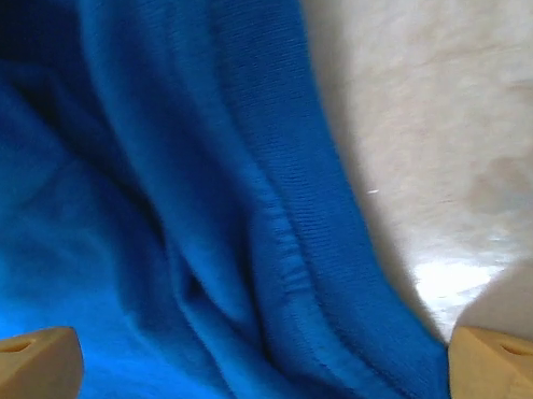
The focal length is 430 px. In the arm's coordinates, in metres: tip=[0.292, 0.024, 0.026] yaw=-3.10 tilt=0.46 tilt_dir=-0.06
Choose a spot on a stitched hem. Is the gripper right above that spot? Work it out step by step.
Stitched hem: pixel (290, 262)
Spot straight below the gripper: (283, 317)
Gap right in the image ≈ 0.001 m
Gap up in the image ≈ 0.014 m
Image right, in the arm's axes = (cos(yaw), sin(yaw)) = (cos(-3.10), sin(-3.10)) = (-0.999, -0.042)
Image up, in the arm's axes = (-sin(yaw), cos(yaw)) = (0.042, -0.999)
Move = gap right × image right + gap up × image up = 0.001 × (-0.999, -0.042) + 0.014 × (0.042, -0.999) = (0.000, -0.014) m
New position = tip + move = (0.292, 0.024) + (0.000, -0.014) = (0.292, 0.010) m
Length of the move = √(0.000² + (-0.014)²) = 0.014 m
Lined up (within 0.02 m)? 0.014 < 0.02, so yes
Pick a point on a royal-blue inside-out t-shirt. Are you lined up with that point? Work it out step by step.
Royal-blue inside-out t-shirt: pixel (135, 209)
Spot straight below the gripper: (283, 317)
Gap right in the image ≈ -0.040 m
Gap up in the image ≈ 0.022 m
Image right, in the arm's axes = (cos(yaw), sin(yaw)) = (cos(-3.10), sin(-3.10)) = (-0.999, -0.042)
Image up, in the arm's axes = (-sin(yaw), cos(yaw)) = (0.042, -0.999)
Move = gap right × image right + gap up × image up = -0.040 × (-0.999, -0.042) + 0.022 × (0.042, -0.999) = (0.041, -0.020) m
New position = tip + move = (0.292, 0.024) + (0.041, -0.020) = (0.333, 0.004) m
Length of the move = √(0.041² + (-0.020)²) = 0.046 m
Lined up (within 0.02 m)? 0.046 ≥ 0.02, so no
